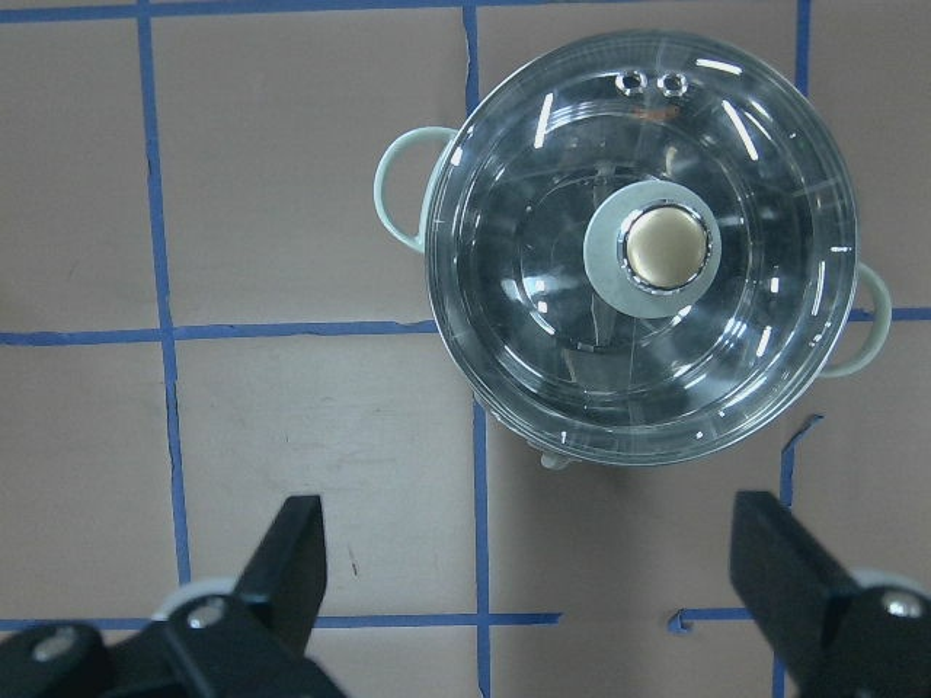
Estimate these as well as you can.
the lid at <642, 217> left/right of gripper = right
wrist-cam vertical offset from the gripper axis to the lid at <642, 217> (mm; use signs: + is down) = -64
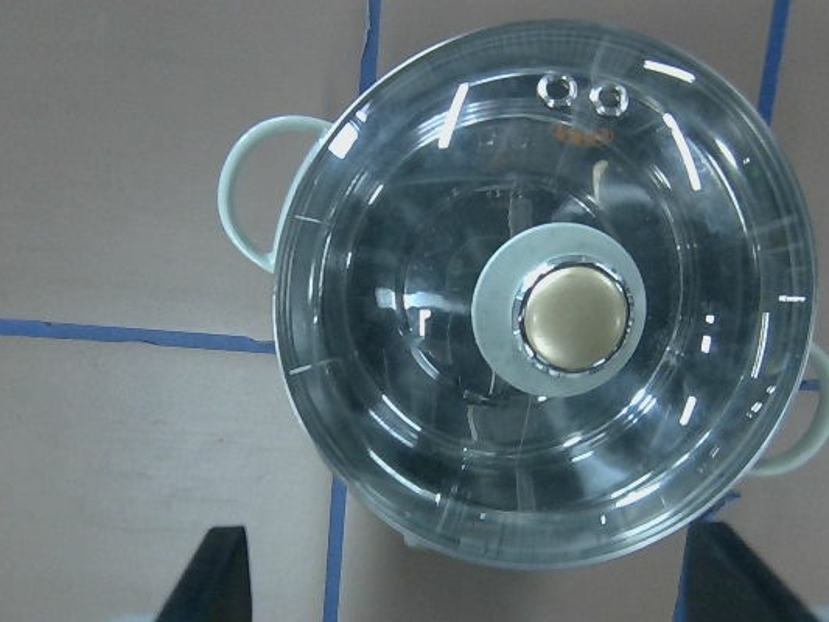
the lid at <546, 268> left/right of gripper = right
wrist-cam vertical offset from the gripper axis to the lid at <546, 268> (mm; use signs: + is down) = -53
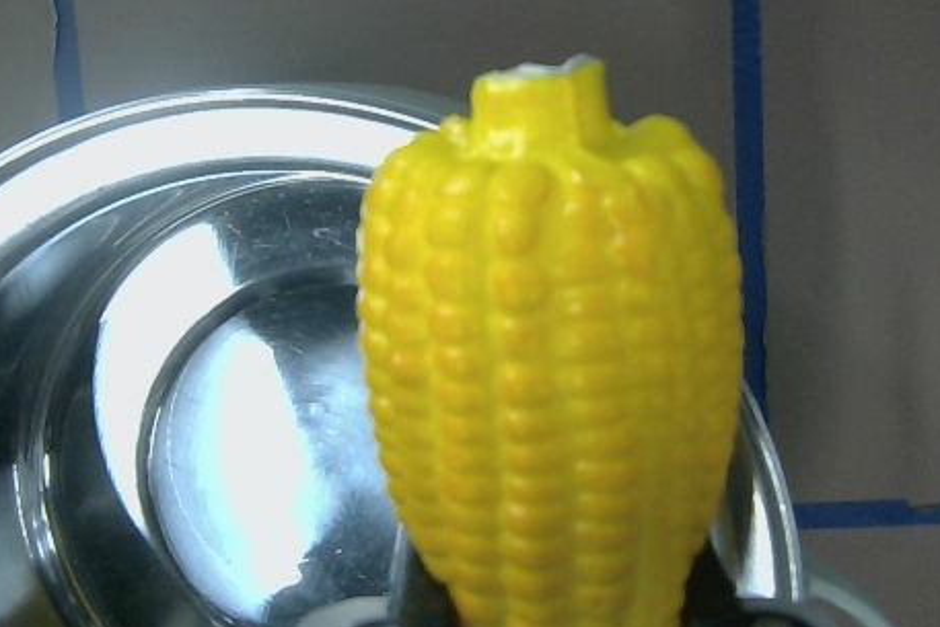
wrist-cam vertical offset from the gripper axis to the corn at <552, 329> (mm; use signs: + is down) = -48
